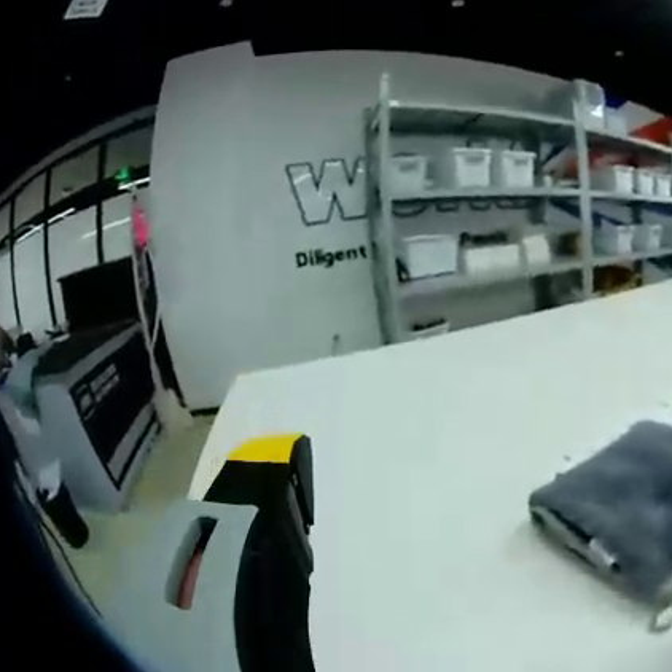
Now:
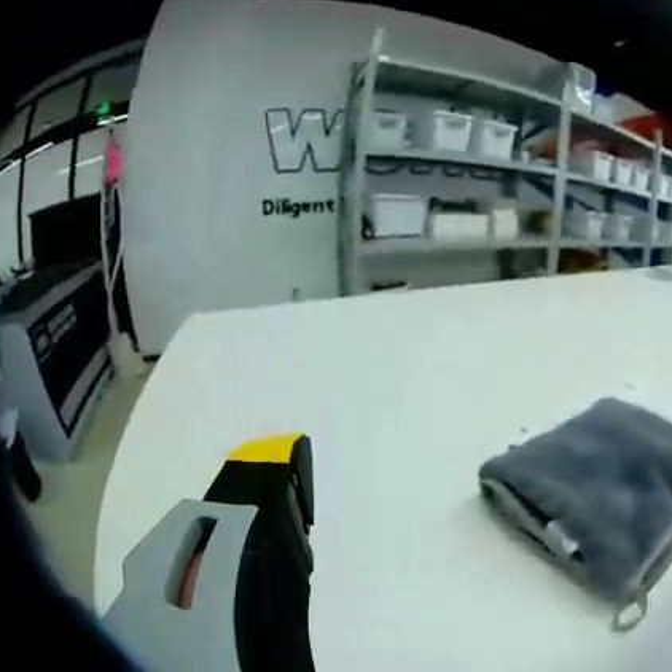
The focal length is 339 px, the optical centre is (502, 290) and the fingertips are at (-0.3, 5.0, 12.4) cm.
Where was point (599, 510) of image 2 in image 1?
[633, 526]
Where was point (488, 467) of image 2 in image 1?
[535, 496]
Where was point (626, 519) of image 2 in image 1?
[659, 532]
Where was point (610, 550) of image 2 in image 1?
[644, 560]
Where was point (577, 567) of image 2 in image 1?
[616, 577]
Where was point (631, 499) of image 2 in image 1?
[663, 514]
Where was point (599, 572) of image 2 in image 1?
[634, 580]
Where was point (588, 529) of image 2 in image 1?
[623, 543]
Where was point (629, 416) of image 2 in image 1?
[664, 436]
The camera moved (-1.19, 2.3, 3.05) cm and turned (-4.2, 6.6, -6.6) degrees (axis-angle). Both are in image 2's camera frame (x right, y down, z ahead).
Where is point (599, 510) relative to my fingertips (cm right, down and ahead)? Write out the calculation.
Match in image 1: (633, 526)
Lens distortion: too large to triangulate
Estimated depth ≈ 20.2 cm
Right of the camera ≈ 7.1 cm
Down from the camera ≈ 16.1 cm
Offset = (right, down, depth) - fingertips = (7.1, 16.1, 20.2) - (-0.3, 5.0, 12.4) = (7.4, 11.1, 7.8) cm
Would closing now pinch that exact spot? no
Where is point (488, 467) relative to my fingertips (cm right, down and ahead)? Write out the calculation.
Match in image 1: (535, 496)
Lens distortion: too large to triangulate
Estimated depth ≈ 25.0 cm
Right of the camera ≈ -1.2 cm
Down from the camera ≈ 14.5 cm
Offset = (right, down, depth) - fingertips = (-1.2, 14.5, 25.0) - (-0.3, 5.0, 12.4) = (-0.9, 9.5, 12.6) cm
Would closing now pinch that exact spot? no
